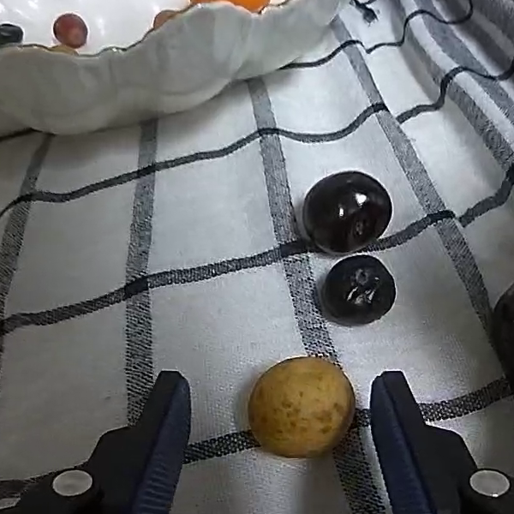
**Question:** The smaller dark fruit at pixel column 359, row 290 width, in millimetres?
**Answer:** It's about 24 millimetres across.

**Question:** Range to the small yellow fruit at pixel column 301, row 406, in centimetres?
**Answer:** Maybe 12.1 centimetres.

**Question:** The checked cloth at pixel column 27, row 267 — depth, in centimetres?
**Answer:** It's 17.7 centimetres away.

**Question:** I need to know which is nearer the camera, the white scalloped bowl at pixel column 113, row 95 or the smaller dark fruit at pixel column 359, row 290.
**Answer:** Closer: the smaller dark fruit

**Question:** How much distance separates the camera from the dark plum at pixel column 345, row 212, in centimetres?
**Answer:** Close to 16.3 centimetres.

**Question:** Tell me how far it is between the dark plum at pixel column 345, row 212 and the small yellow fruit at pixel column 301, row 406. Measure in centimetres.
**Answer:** It comes to 6.6 centimetres.

